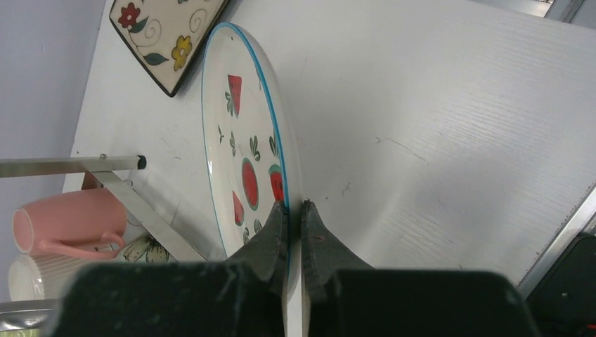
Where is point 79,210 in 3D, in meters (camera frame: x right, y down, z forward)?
(-0.280, 0.057, 0.385)

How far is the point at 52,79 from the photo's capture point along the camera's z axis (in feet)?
1.78

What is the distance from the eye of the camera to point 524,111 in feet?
0.78

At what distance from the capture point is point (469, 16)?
257mm

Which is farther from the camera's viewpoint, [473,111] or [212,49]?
[473,111]

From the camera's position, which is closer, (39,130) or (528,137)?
(528,137)

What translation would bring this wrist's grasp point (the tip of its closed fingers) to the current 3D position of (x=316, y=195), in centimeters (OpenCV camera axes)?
(2.3, 1.3, 18.3)

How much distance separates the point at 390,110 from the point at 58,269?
1.460 feet

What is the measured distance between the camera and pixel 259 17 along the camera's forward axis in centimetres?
36.4

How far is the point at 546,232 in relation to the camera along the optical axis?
0.23 meters

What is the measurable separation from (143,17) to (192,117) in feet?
0.59

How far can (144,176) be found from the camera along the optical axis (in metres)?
0.48

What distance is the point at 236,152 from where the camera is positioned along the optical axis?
0.24 metres

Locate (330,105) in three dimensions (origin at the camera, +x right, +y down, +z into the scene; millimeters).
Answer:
(36, -66, 322)

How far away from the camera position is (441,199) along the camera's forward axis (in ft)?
0.88

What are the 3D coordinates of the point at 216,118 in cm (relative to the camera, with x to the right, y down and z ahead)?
(-6.9, -4.2, 26.1)

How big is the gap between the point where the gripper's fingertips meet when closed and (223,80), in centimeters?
12.9

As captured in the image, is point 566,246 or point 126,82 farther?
point 126,82

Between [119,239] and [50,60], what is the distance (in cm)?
36.4

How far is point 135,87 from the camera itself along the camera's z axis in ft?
1.60

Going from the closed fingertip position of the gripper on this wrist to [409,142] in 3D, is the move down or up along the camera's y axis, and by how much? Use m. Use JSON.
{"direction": "up", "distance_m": 0.041}

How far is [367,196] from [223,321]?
0.939ft

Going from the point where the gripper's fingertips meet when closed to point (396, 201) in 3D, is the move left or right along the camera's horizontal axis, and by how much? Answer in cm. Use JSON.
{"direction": "right", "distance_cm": 9.7}

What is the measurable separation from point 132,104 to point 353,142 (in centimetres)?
38.5

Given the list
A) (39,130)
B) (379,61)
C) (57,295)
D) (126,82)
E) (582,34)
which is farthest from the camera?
(39,130)

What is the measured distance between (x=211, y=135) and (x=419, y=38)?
0.21m

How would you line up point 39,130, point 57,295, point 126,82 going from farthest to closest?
point 39,130 > point 126,82 > point 57,295
